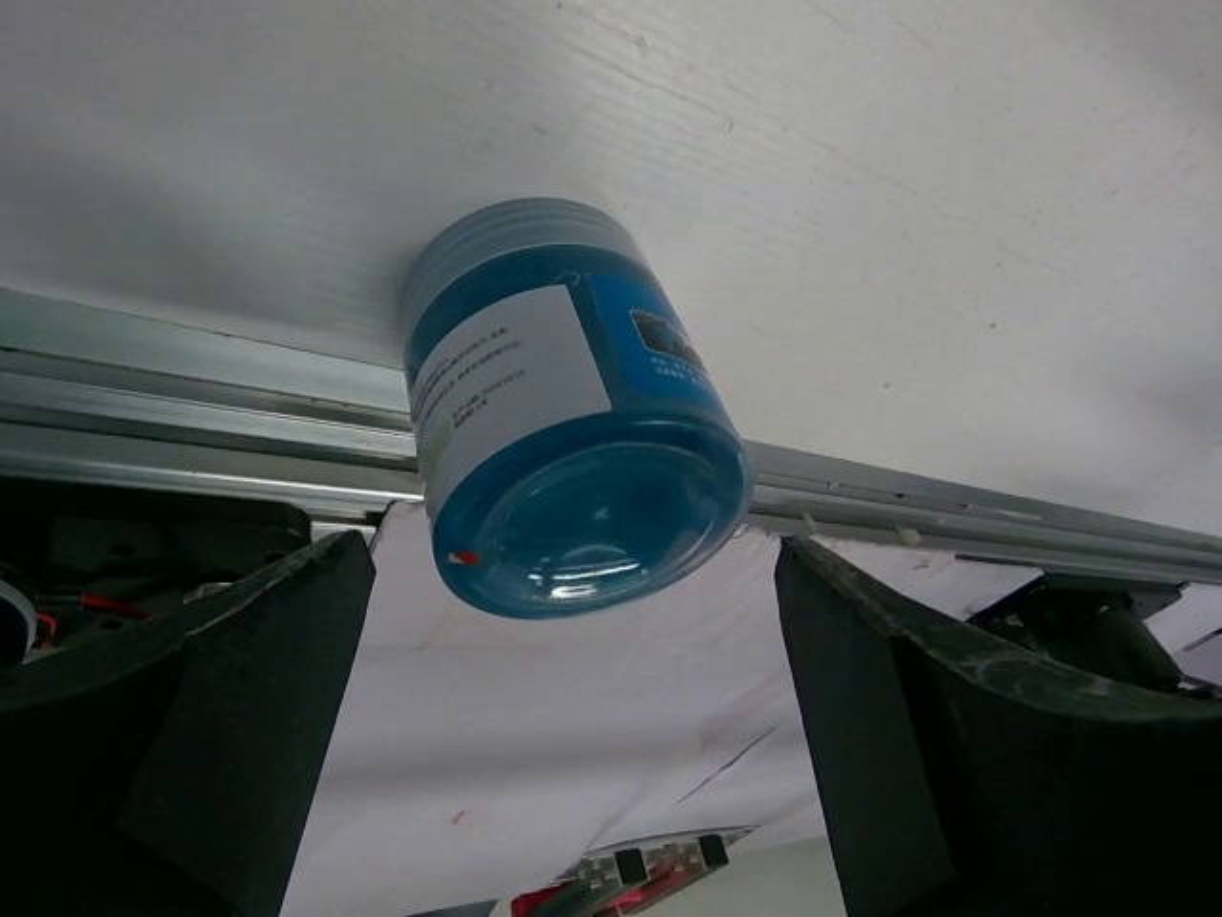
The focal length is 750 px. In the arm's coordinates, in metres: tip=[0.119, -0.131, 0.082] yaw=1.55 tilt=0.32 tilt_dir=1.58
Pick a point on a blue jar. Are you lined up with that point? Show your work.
Blue jar: at (564, 430)
Where the gripper would land: (569, 550)
Offset right in the image ≈ 0.000 m
Offset up in the image ≈ 0.032 m
Image right, in the arm's axes = (cos(yaw), sin(yaw)) = (cos(1.55), sin(1.55)) = (0.021, 1.000)
Image up, in the arm's axes = (-sin(yaw), cos(yaw)) = (-1.000, 0.021)
Move = offset right × image right + offset up × image up = 0.000 × (0.021, 1.000) + 0.032 × (-1.000, 0.021) = (-0.032, 0.001) m
Goal = tip + move = (0.119, -0.131) + (-0.032, 0.001) = (0.087, -0.130) m
Length of the move = √((-0.032)² + 0.001²) = 0.032 m
Lined up (within 0.02 m)? 0.032 ≥ 0.02, so no
